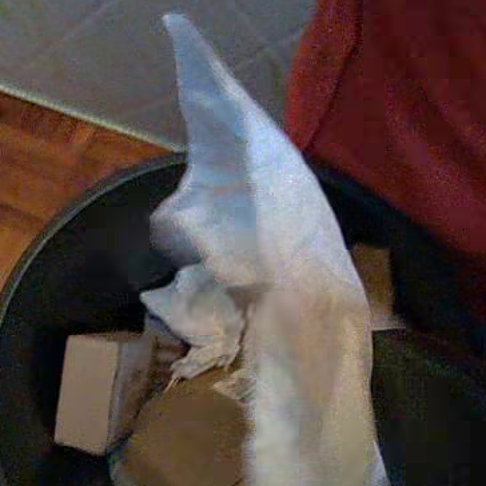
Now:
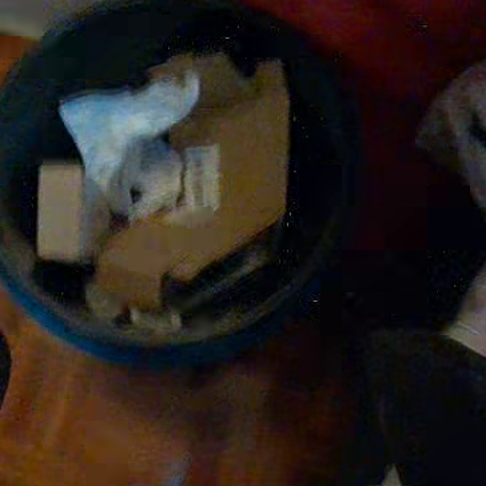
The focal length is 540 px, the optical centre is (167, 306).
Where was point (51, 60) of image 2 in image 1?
[95, 219]
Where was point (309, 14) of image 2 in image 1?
[442, 221]
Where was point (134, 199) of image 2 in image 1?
[180, 355]
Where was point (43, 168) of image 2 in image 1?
[74, 340]
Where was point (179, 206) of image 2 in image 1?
[234, 373]
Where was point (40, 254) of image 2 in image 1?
[57, 440]
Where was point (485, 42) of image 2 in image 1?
out of view
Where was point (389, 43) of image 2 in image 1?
out of view
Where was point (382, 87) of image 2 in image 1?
out of view
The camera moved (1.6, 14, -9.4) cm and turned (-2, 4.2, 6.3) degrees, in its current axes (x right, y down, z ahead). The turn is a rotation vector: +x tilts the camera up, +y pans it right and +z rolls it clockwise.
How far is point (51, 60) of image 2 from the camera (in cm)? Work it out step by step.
In image 1: (95, 219)
Lens distortion: small
Corrected for the turn = (95, 219) rotated by (2, -4.2, -6.3) degrees = (43, 209)
Shift in y = 209 − 60 = 149 px
Pixels from centre = 209 − 306 = -97 px
Depth = (focal length × move down − pixels from centre × move ahead) / shift = (540 × 14 − (-97) × (-9.4)) / 149 = (7560 − 911.8) / 149 = 6648.2 / 149 = 44.6 cm
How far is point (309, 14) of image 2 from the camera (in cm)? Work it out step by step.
In image 1: (442, 221)
Lens distortion: small
Corrected for the turn = (442, 221) rotated by (2, -4.2, -6.3) degrees = (384, 178)
Shift in y = 178 − 14 = 164 px
Pixels from centre = 178 − 306 = -128 px
Depth = (focal length × move down − pixels from centre × move ahead) / shift = (540 × 14 − (-128) × (-9.4)) / 164 = (7560 − 1203.2) / 164 = 6356.8 / 164 = 38.8 cm
